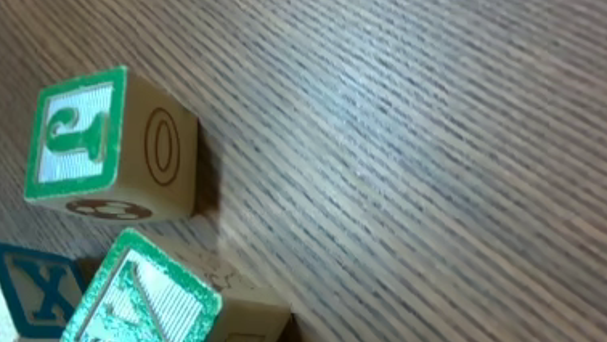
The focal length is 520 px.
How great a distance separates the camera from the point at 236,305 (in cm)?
9.3

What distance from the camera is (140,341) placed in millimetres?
92

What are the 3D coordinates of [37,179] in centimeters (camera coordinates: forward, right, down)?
(11.7, -6.3, 0.2)

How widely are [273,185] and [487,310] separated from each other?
53 mm

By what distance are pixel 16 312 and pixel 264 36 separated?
0.092 metres

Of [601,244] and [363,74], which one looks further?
[363,74]

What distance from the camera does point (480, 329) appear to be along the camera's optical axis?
101 mm

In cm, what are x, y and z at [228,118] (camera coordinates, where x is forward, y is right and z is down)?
(13.6, -2.0, -1.4)

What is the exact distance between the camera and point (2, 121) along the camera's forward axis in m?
0.176

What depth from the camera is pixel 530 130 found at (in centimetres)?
10.8

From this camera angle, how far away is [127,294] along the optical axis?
0.096 metres

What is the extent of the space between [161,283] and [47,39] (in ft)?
0.415

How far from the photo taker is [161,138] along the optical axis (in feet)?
0.402

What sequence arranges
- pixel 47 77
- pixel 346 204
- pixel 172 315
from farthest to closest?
pixel 47 77 > pixel 346 204 > pixel 172 315

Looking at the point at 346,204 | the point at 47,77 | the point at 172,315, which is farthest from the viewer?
the point at 47,77

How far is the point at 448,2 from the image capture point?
12.2 cm

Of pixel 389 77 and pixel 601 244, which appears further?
pixel 389 77

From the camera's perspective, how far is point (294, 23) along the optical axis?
13.7cm

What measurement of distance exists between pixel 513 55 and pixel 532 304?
0.050m

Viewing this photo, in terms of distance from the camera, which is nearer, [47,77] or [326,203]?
[326,203]

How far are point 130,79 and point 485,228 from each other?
0.081 m

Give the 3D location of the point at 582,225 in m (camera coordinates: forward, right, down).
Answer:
(0.099, 0.049, 0.010)
